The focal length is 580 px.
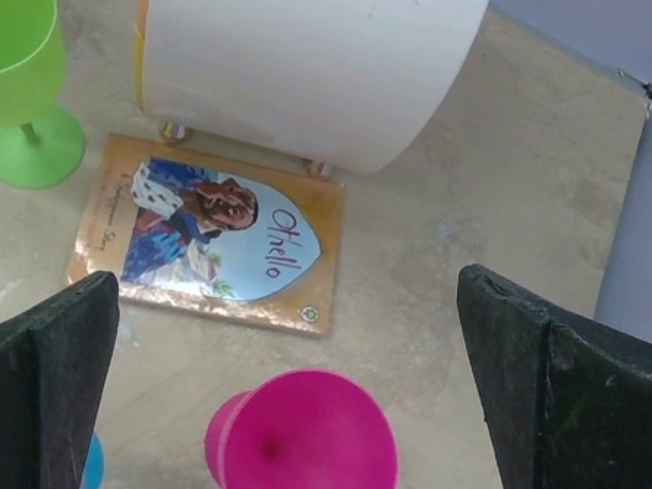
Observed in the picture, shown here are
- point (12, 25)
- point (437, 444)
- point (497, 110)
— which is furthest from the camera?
point (497, 110)

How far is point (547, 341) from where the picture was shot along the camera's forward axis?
0.101m

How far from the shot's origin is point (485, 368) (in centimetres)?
13.3

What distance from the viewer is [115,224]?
16.72 inches

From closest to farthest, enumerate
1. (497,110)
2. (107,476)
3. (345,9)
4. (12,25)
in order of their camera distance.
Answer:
(345,9), (12,25), (107,476), (497,110)

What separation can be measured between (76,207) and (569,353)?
41.0 cm

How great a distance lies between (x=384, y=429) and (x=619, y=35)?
1.716 feet

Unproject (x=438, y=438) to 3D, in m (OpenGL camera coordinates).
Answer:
(0.086, -0.149, -0.458)

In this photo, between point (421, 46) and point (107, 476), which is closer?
point (421, 46)

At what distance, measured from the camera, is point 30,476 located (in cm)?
9.8

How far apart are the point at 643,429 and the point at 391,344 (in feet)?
1.302

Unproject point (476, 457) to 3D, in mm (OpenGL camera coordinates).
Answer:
(116, -165, -462)

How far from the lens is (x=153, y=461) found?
1.307 ft

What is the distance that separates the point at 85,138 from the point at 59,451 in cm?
38.4

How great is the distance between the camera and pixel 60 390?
0.110 metres

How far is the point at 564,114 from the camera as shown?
58.3cm

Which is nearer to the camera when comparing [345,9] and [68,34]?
[345,9]

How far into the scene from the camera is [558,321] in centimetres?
10.3

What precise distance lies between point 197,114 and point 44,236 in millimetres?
160

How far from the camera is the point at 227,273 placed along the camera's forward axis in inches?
17.29

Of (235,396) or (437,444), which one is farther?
(437,444)

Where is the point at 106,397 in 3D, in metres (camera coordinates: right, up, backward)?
(-0.155, -0.108, -0.401)

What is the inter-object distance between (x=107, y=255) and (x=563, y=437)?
377mm
